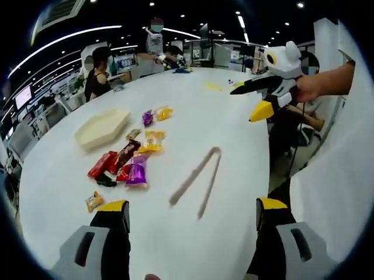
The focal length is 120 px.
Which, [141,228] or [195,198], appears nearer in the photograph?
[141,228]

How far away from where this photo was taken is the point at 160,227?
0.139 meters

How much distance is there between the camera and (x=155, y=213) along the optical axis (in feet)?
0.513

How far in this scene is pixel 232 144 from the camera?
27.0cm

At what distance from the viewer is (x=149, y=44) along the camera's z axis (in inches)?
41.80

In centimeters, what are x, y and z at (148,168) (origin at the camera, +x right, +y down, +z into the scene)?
(-7.9, 4.7, 22.4)

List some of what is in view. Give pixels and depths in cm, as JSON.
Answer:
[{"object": "cream hexagonal tray", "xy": [101, 127], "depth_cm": 34.1}, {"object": "purple packet", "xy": [137, 173], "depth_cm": 19.3}, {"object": "white round table", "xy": [193, 245], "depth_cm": 12.0}]

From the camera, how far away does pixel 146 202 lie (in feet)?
0.555

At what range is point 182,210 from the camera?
0.160 m

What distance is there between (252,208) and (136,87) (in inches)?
36.43

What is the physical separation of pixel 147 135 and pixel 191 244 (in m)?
0.242

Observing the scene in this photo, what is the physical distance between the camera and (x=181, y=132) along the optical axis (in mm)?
309

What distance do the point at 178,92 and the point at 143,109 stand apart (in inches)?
8.96

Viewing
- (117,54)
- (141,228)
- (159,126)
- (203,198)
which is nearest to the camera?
(141,228)

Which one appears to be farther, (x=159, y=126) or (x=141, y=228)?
(x=159, y=126)

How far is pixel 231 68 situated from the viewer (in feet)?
13.510

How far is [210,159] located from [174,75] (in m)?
1.033

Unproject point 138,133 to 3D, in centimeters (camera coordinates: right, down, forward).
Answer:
(-13.9, -2.6, 31.2)
